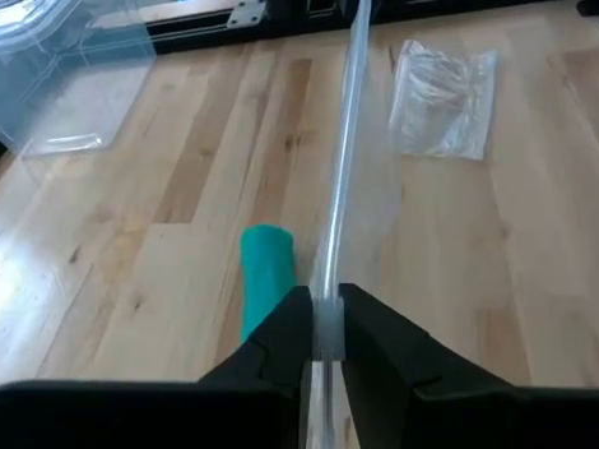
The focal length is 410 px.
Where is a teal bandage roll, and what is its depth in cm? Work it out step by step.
Position in the image: (267, 241)
Endpoints: (244, 283), (295, 283)
Size in pixels = 295 - 244 = 51 px
Actual size: about 3.7 cm
Distance = focal length * actual size / size in pixels = 410 * 3.7 / 51 = 29.7 cm
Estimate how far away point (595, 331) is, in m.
0.26
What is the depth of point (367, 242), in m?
0.34
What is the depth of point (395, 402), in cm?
6.4
